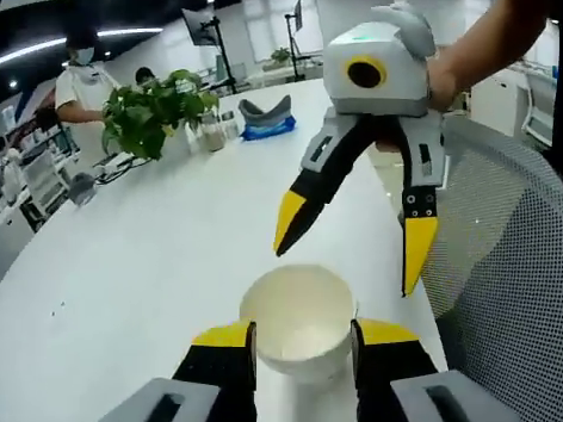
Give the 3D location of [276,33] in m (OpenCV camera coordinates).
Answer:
(-0.191, -3.865, 4.540)

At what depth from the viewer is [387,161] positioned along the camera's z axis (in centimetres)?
213.0

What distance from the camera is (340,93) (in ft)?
0.564

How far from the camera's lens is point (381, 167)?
6.776 ft

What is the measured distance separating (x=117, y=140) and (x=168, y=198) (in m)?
0.304

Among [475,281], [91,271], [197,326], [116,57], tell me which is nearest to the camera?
[475,281]

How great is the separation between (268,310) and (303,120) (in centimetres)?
78.0

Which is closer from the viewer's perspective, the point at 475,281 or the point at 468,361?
the point at 468,361

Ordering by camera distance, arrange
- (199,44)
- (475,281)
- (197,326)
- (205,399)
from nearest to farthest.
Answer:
(205,399) < (475,281) < (197,326) < (199,44)

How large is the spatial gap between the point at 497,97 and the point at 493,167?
2.342 metres

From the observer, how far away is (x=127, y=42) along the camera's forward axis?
4280 mm

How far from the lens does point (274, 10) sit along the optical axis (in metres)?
4.246

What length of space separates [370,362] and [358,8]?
6.096m

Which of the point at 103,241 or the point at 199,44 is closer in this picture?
the point at 103,241

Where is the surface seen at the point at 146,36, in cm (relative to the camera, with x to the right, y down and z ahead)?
(-335.2, -410.0, 430.1)

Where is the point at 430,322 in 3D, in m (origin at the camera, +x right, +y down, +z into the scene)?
(0.152, 0.119, 0.211)

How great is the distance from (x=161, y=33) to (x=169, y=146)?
5.849m

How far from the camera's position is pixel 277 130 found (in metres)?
0.751

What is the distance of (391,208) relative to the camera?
1.229 feet

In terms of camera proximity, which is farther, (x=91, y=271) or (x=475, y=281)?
(x=91, y=271)

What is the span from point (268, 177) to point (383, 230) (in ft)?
0.945

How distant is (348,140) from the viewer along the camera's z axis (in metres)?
0.196

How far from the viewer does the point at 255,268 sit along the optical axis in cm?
33.6
